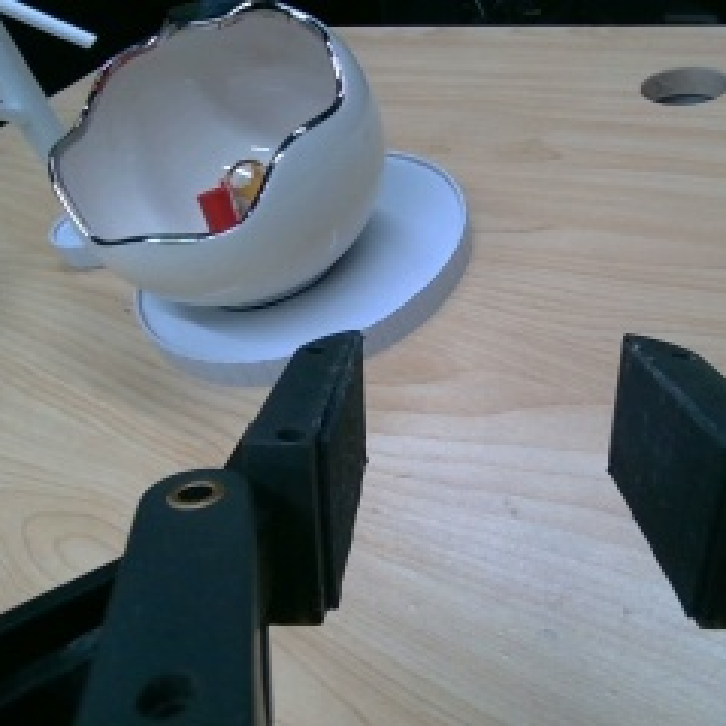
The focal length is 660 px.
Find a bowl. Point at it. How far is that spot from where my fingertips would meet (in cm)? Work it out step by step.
Where the fingertips would meet: at (489, 401), depth: about 11.2 cm
Bowl: at (240, 95), depth: about 32.0 cm
Ahead = object depth - fingertip depth = 32.0 - 11.2 = 20.8 cm
Right of the fingertips: about -10.5 cm
Down from the fingertips: about -13.7 cm
Total distance = sqrt(ahead^2 + right^2 + down^2) = sqrt(20.8^2 + (-10.5)^2 + (-13.7)^2) = 27.0 cm
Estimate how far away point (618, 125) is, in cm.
37.1
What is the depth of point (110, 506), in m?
0.250
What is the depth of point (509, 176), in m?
0.355
